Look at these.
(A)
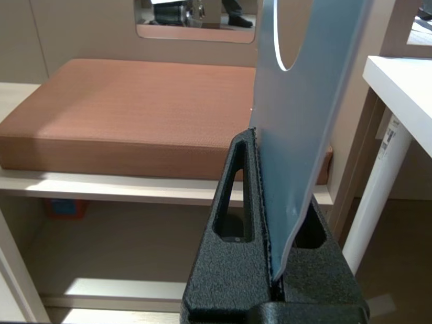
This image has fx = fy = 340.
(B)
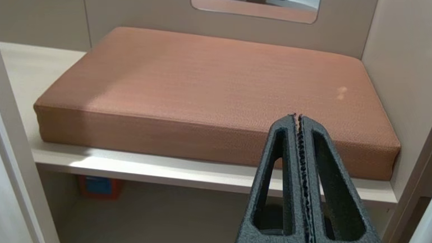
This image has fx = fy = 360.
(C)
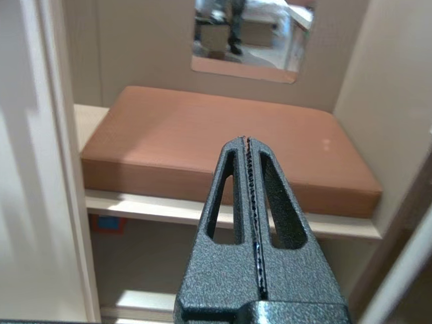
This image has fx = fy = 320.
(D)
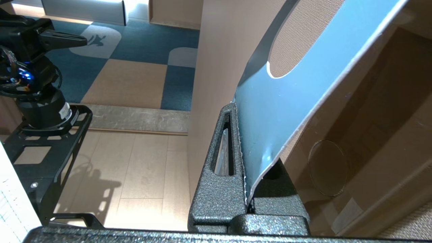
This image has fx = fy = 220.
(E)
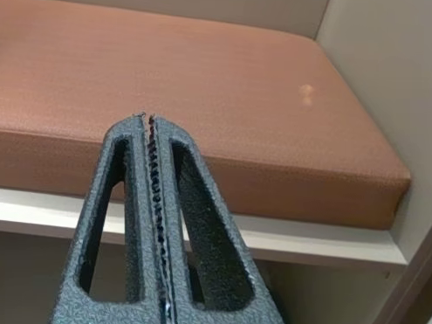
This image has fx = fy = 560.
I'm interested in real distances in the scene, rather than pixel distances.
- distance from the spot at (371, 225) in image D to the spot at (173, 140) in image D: 134.1 cm
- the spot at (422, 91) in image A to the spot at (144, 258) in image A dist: 76.9 cm
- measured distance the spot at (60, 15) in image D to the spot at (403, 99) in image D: 366.9 cm
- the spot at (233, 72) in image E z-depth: 84.3 cm
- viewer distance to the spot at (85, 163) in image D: 123.0 cm
